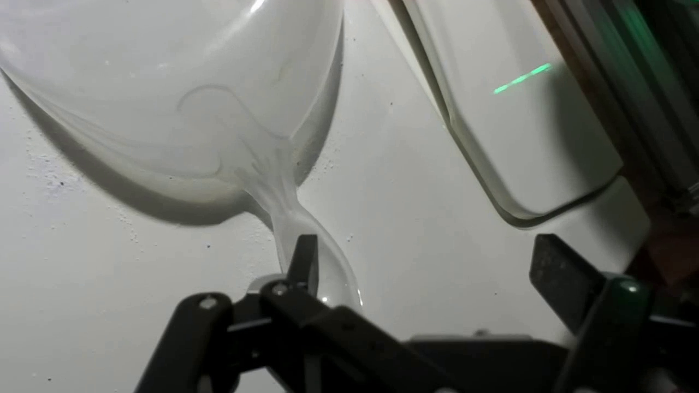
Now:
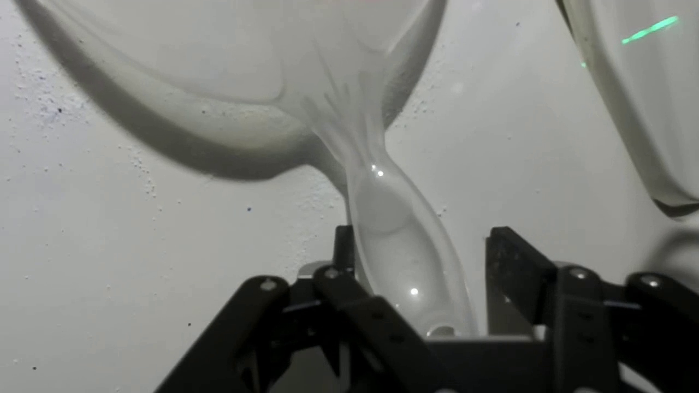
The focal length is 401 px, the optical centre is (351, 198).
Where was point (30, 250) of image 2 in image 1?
[43, 289]
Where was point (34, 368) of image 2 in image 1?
[50, 379]
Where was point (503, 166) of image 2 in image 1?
[391, 203]
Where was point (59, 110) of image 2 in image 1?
[61, 183]
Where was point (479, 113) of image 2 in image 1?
[370, 166]
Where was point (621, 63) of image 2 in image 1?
[471, 123]
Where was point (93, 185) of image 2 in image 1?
[89, 237]
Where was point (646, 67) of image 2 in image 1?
[489, 125]
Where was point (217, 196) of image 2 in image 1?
[183, 238]
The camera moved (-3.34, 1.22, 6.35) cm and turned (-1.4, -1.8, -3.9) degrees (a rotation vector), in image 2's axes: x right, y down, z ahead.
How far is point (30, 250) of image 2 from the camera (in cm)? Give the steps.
Same point in image 1: (43, 289)
Lens distortion: small
Without the rotation = (43, 289) rotated by (1.4, 1.8, 3.9) degrees = (59, 257)
Shift in x = 59 − 30 = 29 px
Pixels from centre = 59 − 351 = -292 px
Depth = (focal length × move right − pixels from centre × move ahead) / shift = (401 × (-3.34) − (-292) × 6.35) / 29 = (-1339.34 − (-1854.2)) / 29 = 514.86 / 29 = 17.8 cm
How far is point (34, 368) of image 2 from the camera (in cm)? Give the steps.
Same point in image 1: (50, 379)
Lens distortion: small
Without the rotation = (50, 379) rotated by (1.4, 1.8, 3.9) degrees = (61, 344)
Shift in x = 61 − 34 = 27 px
Pixels from centre = 61 − 351 = -290 px
Depth = (focal length × move right − pixels from centre × move ahead) / shift = (401 × (-3.34) − (-290) × 6.35) / 27 = (-1339.34 − (-1841.5)) / 27 = 502.16 / 27 = 18.6 cm
